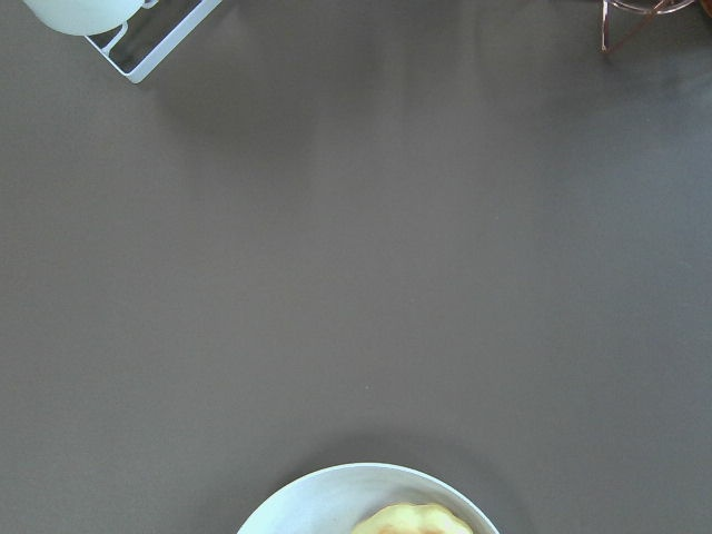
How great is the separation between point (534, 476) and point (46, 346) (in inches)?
13.50

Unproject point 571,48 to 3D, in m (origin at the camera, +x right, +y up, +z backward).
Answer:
(0.146, 0.150, -0.350)

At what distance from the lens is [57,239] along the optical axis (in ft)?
1.169

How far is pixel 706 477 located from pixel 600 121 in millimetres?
248

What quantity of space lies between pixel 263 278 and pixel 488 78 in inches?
8.07

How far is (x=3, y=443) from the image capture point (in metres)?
0.354

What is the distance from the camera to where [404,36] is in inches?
13.91

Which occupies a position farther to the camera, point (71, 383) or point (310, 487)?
point (71, 383)

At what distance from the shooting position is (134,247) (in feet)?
1.164

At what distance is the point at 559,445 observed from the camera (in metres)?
0.345

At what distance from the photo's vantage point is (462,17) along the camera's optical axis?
1.157 ft

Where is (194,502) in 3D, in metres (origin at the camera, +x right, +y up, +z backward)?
(-0.110, -0.157, -0.350)

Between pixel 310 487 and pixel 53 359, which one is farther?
pixel 53 359

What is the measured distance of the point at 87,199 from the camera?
0.356 metres

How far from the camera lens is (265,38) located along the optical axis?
356 mm

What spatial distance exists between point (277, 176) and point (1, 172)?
0.633ft

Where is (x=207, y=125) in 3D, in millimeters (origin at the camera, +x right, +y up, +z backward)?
(-102, 100, -355)

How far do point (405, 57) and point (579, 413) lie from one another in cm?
26.7

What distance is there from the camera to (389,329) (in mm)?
349

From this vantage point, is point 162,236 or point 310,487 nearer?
point 310,487

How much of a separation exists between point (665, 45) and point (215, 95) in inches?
12.14
